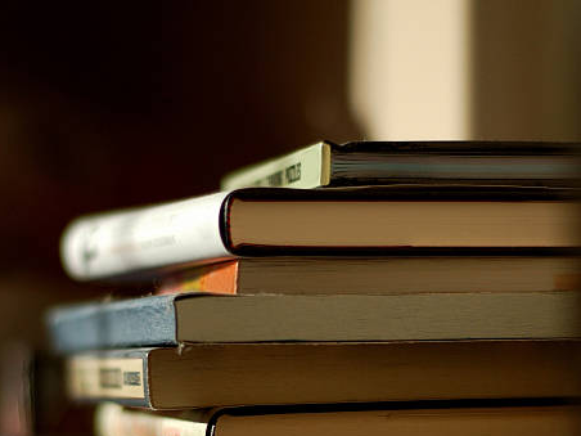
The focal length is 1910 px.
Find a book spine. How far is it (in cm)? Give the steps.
Location: (144, 238)
Edge pixels: (61, 254), (219, 224)
Size in the image = sqrt((219 - 61)**2 + (254 - 224)**2) = 161 px
Physical size ~ 6.6 cm
Depth = focal length * physical size / size in the image = 1910 * 6.6 / 161 = 78.3 cm
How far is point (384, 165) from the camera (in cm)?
70.6
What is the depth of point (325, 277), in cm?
70.6
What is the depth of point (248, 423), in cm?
70.2
